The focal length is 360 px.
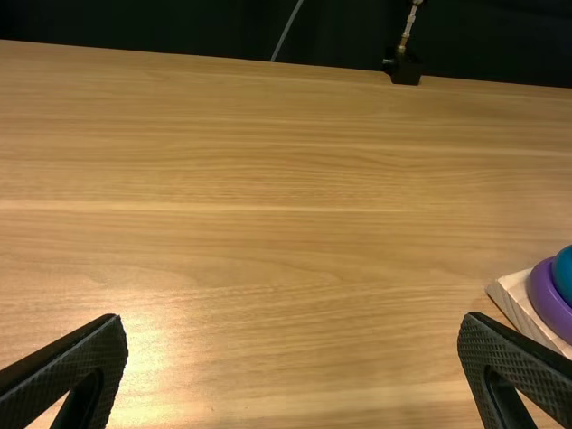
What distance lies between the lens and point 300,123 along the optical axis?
433mm

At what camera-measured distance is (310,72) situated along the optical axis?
0.558 m

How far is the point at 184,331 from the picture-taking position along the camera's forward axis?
0.221 m

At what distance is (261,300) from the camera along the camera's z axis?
24.5 cm

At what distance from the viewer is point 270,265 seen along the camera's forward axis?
0.268 m

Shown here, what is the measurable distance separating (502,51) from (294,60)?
428mm

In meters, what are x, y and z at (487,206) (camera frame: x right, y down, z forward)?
(0.205, -0.008, 0.355)

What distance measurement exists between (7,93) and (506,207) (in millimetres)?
563

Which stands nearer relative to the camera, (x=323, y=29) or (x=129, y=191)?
(x=129, y=191)

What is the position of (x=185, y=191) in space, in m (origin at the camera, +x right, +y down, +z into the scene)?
(-0.090, -0.021, 0.318)

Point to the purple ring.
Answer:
(546, 298)

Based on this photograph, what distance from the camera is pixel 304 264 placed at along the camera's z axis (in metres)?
0.272

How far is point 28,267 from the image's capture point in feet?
0.790

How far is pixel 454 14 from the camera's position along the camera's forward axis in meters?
0.658

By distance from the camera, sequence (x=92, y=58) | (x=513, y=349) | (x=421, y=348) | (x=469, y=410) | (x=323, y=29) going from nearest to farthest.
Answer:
(x=513, y=349) < (x=469, y=410) < (x=421, y=348) < (x=92, y=58) < (x=323, y=29)

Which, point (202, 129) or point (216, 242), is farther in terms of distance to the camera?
point (202, 129)

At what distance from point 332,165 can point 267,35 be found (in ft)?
1.253

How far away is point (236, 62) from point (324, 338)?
462 mm
